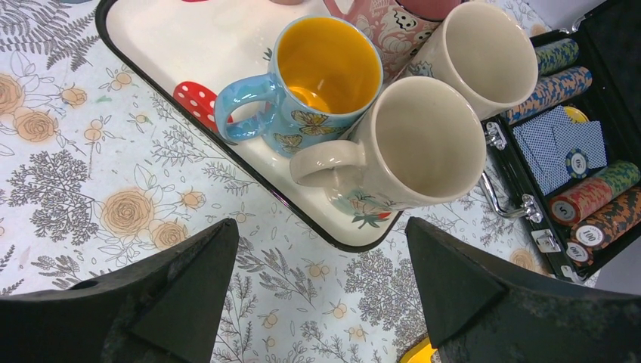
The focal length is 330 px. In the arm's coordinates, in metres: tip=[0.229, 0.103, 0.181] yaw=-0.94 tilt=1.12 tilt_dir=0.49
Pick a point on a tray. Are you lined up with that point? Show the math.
Tray: at (199, 43)
Spot straight below the gripper: (272, 243)
Gap right in the image ≈ -0.082 m
Gap up in the image ≈ 0.201 m
Image right, in the arm's axes = (cos(yaw), sin(yaw)) = (cos(-0.94), sin(-0.94)) = (0.590, -0.808)
Image up, in the arm's axes = (-sin(yaw), cos(yaw)) = (0.808, 0.590)
Move = gap right × image right + gap up × image up = -0.082 × (0.590, -0.808) + 0.201 × (0.808, 0.590) = (0.114, 0.185) m
Goal = tip + move = (0.229, 0.103) + (0.114, 0.185) = (0.343, 0.288) m
Distance to move = √(0.114² + 0.185²) = 0.217 m
Lined up (within 0.02 m)? 0.217 ≥ 0.02, so no
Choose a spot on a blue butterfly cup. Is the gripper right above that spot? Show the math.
Blue butterfly cup: at (317, 90)
Spot straight below the gripper: (272, 243)
Gap right in the image ≈ 0.039 m
Gap up in the image ≈ 0.156 m
Image right, in the arm's axes = (cos(yaw), sin(yaw)) = (cos(-0.94), sin(-0.94)) = (0.590, -0.808)
Image up, in the arm's axes = (-sin(yaw), cos(yaw)) = (0.808, 0.590)
Move = gap right × image right + gap up × image up = 0.039 × (0.590, -0.808) + 0.156 × (0.808, 0.590) = (0.149, 0.061) m
Goal = tip + move = (0.229, 0.103) + (0.149, 0.061) = (0.378, 0.164) m
Distance to move = √(0.149² + 0.061²) = 0.161 m
Lined up (within 0.02 m)? 0.161 ≥ 0.02, so no
